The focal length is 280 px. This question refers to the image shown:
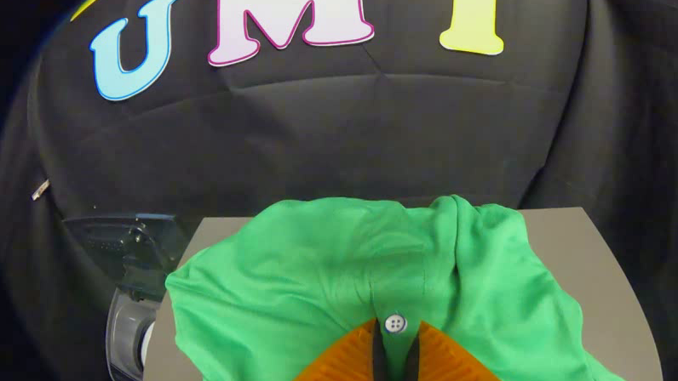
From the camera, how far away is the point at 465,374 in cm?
7.4

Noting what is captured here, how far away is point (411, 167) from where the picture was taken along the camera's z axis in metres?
0.706

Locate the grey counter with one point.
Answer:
(599, 278)

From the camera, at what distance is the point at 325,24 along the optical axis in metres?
0.492

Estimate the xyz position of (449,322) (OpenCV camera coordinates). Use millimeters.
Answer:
(56, 81, 124)

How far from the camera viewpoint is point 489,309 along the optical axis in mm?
124

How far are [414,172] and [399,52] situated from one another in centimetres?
35.7

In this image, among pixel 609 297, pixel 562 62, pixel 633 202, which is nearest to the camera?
pixel 609 297

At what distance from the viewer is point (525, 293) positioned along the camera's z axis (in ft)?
0.417

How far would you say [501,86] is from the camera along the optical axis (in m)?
0.542

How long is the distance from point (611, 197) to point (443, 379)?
28.42 inches

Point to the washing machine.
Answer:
(126,304)

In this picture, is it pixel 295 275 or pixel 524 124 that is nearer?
pixel 295 275

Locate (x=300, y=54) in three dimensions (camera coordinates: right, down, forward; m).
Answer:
(-0.100, -0.336, 0.534)

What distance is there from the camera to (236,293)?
0.159m

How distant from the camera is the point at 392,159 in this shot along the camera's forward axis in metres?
0.695

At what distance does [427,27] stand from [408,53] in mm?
83

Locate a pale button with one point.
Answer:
(395, 322)

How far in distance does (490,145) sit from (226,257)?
682mm

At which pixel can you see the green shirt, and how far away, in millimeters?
(326, 278), 160 millimeters

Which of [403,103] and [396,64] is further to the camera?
[403,103]
